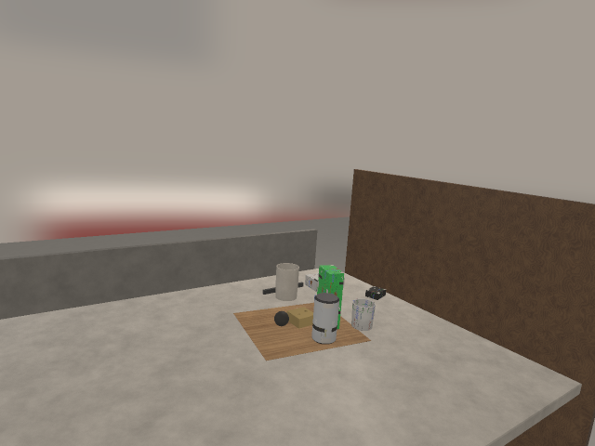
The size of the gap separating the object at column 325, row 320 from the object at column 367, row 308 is 8 centimeters.
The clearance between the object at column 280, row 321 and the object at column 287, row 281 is 16 centimeters.
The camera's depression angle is 12°.
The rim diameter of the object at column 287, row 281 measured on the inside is 7 centimeters.
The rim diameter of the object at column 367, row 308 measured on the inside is 6 centimeters.
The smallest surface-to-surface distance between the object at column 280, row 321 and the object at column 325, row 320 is 8 centimeters.
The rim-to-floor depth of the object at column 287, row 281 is 10 centimeters.
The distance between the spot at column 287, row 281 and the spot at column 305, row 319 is 19 centimeters.
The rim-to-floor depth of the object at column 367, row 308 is 7 centimeters.
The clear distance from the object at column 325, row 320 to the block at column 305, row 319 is 5 centimeters.
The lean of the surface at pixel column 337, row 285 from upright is 0°.
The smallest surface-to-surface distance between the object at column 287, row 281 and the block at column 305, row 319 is 11 centimeters.
